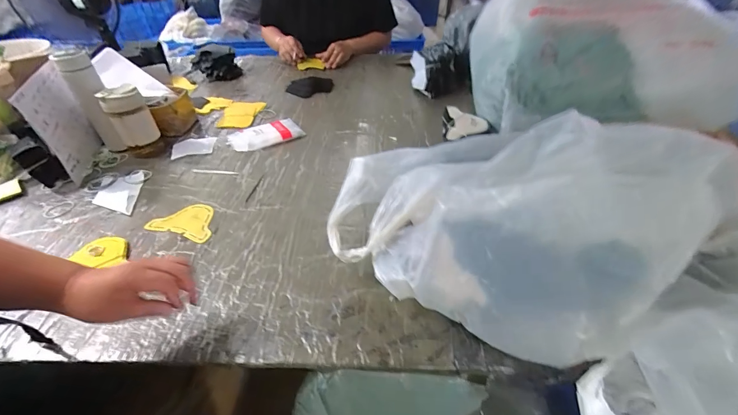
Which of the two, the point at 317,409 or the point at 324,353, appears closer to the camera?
the point at 324,353

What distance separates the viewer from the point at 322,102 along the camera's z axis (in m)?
0.998

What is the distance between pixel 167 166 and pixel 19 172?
297 mm

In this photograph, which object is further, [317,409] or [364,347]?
[317,409]

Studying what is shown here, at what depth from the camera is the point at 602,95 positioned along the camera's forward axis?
54.9 centimetres

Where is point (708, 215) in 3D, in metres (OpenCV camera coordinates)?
(0.352, 0.008, 0.336)

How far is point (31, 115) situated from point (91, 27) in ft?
3.119

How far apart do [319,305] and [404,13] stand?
7.189 ft

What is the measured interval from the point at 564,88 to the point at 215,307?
2.201 ft

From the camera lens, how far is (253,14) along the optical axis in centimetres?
218.3

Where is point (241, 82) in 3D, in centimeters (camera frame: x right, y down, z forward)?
(-44.1, -43.3, 111.8)

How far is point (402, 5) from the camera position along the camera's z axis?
2.104 m

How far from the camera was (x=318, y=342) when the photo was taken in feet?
1.392

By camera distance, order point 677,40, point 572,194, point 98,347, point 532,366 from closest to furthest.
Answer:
point 572,194 < point 532,366 < point 98,347 < point 677,40

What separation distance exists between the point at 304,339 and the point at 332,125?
0.597m

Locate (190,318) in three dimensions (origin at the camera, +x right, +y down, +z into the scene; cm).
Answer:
(-25.0, 15.7, 45.5)

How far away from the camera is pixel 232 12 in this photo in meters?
2.222

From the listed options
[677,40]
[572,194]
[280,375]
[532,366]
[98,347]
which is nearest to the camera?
[572,194]

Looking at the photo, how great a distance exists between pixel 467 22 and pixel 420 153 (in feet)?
2.217

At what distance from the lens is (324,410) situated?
49.8 centimetres

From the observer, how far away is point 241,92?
107.4 centimetres

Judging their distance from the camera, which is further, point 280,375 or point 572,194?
point 280,375

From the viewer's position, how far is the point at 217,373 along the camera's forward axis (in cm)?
110.0
